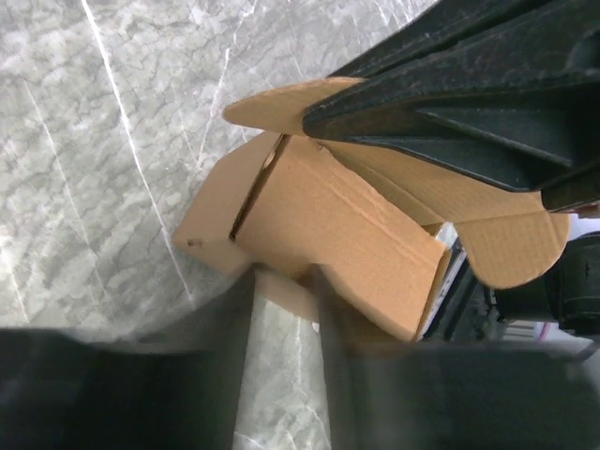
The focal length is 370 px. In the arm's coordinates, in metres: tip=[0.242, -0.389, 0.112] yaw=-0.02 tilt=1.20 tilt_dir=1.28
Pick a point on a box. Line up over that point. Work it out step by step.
Box: pixel (277, 203)
Where the gripper would land: (284, 270)
Error right in the picture ≈ -0.008 m
Error up in the picture ≈ 0.026 m
Picture right, in the arm's axes = (cos(yaw), sin(yaw)) = (cos(-0.02), sin(-0.02)) = (1.000, -0.020)
Picture up, in the arm's axes = (-sin(yaw), cos(yaw)) = (0.020, 1.000)
Move = error right · picture right + error up · picture up = -0.008 · (1.000, -0.020) + 0.026 · (0.020, 1.000) = (-0.007, 0.026) m
Goal = tip + move = (0.242, -0.389) + (-0.007, 0.026) = (0.235, -0.363) m
Distance to move = √((-0.007)² + 0.026²) = 0.027 m
Already lined up (within 0.02 m)? 0.027 ≥ 0.02, so no
